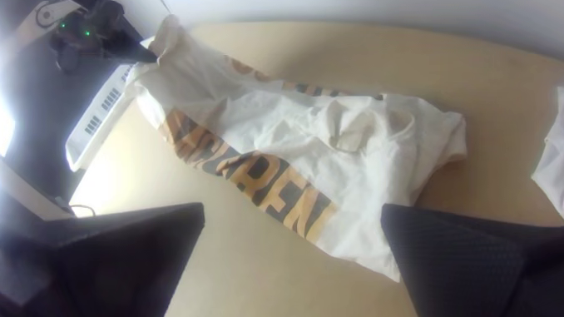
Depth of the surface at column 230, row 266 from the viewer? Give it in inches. roughly 15.4 in
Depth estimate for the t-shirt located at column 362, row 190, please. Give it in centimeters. roughly 33.2 cm
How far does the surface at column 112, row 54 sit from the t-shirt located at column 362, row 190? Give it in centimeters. roughly 43.4 cm
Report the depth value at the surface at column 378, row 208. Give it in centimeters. roughly 30.2 cm
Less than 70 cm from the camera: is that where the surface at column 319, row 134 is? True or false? true
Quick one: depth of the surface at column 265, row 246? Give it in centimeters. roughly 38.6 cm
